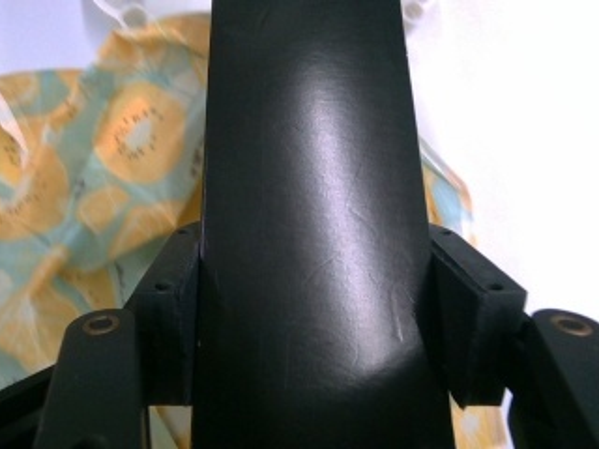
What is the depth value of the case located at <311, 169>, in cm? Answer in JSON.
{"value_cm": 9}
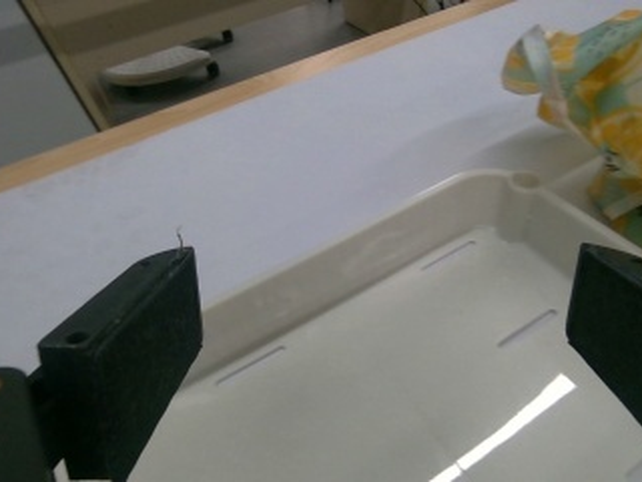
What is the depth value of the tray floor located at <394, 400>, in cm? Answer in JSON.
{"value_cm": 18}
